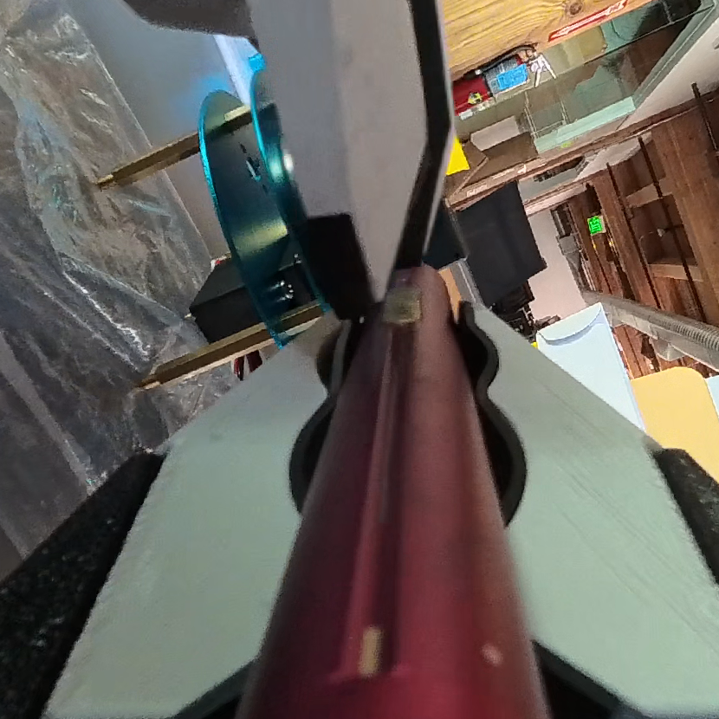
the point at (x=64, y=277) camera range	195mm
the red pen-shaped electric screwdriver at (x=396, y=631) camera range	52mm
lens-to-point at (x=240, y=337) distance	206mm
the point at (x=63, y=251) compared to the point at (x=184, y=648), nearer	the point at (x=184, y=648)
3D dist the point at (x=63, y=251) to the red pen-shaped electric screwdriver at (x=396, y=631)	175mm
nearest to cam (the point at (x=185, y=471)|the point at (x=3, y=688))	the point at (x=3, y=688)
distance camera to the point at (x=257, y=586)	75mm
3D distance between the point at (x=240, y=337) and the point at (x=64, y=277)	48mm
